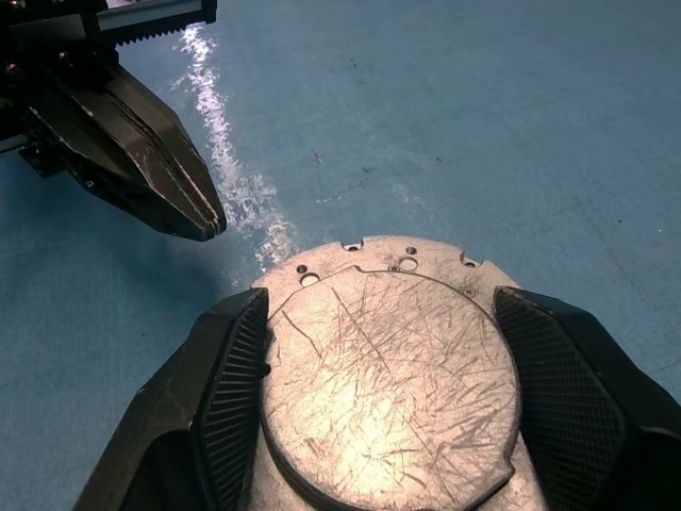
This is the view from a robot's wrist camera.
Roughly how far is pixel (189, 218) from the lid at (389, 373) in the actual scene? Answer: About 6.3 cm
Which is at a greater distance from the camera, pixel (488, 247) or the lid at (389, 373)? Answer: Pixel (488, 247)
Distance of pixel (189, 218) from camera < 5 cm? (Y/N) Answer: N
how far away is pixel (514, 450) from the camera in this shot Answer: About 8.1 cm
